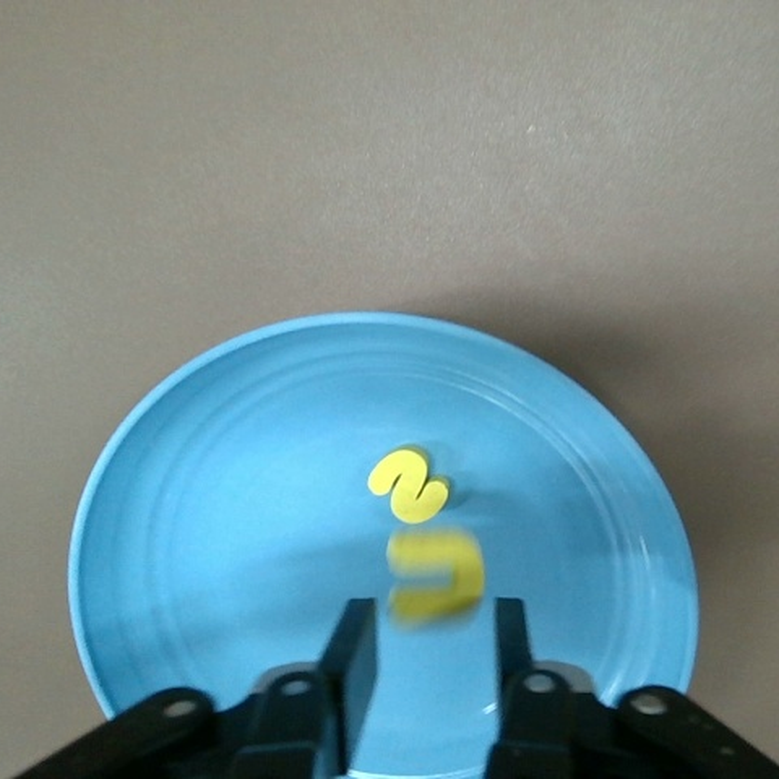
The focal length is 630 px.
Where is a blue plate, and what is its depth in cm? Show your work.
Location: (231, 528)
Edge pixels: (72, 545), (687, 545)
Span in pixels = 687 - 72 = 615 px
Real span ≈ 18.8 cm
Distance from the camera = focal length × real span / span in pixels = 630 × 18.8 / 615 = 19.3 cm
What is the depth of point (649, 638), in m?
0.20
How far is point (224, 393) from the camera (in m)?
0.20
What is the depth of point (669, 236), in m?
0.19
